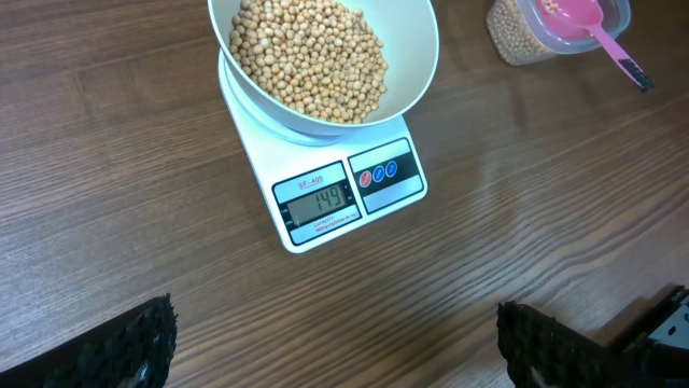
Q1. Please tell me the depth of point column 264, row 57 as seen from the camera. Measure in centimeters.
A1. 26 cm

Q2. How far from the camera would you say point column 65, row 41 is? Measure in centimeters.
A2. 28 cm

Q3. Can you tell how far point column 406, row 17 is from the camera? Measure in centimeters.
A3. 29 cm

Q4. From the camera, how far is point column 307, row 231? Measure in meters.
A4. 0.30 m

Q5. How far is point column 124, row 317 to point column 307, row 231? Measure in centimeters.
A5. 22 cm

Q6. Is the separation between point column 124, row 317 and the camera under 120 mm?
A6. yep

